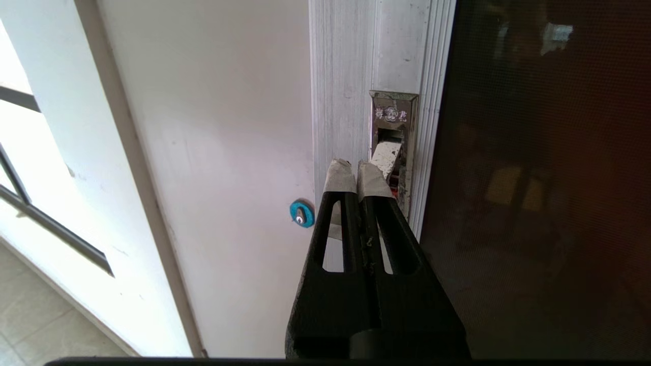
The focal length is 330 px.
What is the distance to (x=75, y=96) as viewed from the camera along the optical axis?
33.51 inches

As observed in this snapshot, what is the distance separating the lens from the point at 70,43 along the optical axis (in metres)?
0.755

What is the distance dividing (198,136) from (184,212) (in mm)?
258

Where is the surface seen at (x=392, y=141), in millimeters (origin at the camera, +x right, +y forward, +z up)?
(39, 198, 28)

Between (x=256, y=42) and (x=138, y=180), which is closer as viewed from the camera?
(x=256, y=42)

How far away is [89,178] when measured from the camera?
3.367 feet

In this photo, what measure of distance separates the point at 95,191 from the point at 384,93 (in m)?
1.155

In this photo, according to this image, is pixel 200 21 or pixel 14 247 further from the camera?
pixel 14 247

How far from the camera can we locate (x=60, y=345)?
1704 mm

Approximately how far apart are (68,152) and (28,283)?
1604mm

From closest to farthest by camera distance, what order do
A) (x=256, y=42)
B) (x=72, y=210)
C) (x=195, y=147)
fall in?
(x=256, y=42)
(x=195, y=147)
(x=72, y=210)

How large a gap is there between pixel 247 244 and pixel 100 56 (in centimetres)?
53.9

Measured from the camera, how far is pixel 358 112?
0.662ft

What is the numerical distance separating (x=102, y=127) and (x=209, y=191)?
36.7 cm

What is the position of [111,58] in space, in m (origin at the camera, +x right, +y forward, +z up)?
(-0.496, 0.743, 0.297)

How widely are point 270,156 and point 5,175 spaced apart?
7.051 ft

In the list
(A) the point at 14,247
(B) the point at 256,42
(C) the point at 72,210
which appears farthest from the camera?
(A) the point at 14,247

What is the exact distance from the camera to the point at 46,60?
2.805 ft

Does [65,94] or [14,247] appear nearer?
[65,94]

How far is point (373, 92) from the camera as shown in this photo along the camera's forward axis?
0.633 feet

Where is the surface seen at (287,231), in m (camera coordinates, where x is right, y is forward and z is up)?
(-0.078, 0.642, -0.087)

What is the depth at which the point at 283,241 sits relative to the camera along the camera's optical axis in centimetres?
66.0

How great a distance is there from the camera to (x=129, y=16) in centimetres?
65.0
